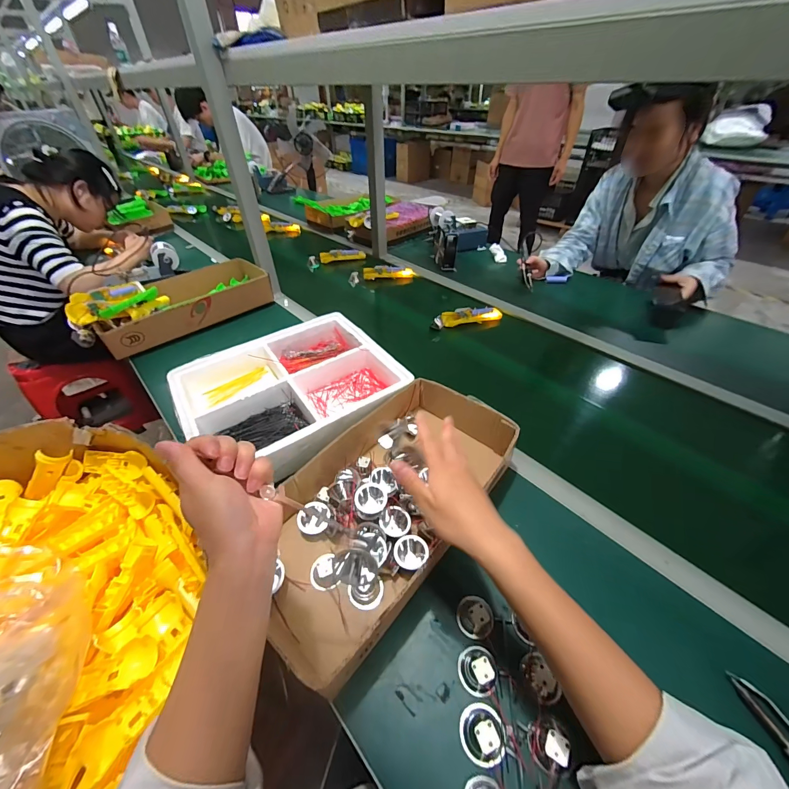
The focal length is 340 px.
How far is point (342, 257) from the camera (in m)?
1.254
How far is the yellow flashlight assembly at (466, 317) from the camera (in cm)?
94.1
